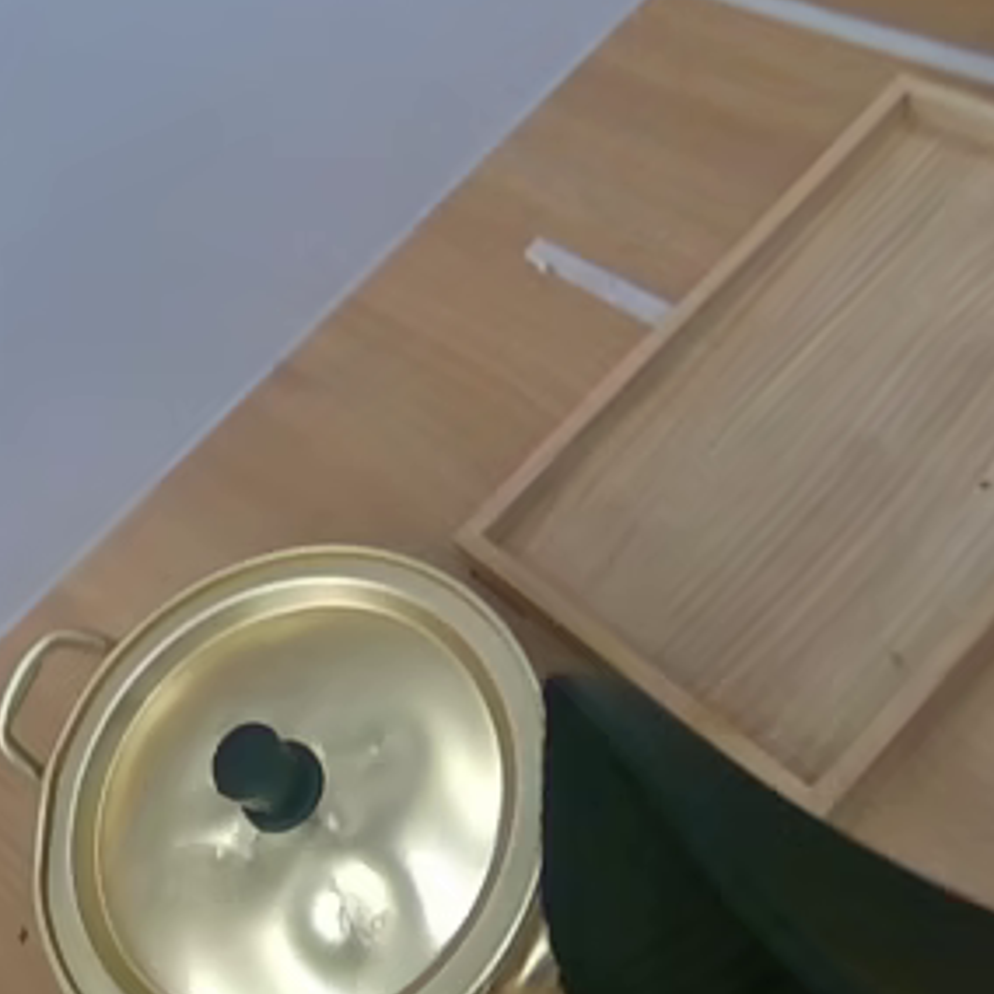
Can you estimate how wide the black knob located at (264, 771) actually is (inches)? 1.4 inches
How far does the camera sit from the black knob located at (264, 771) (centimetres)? 38.6 centimetres
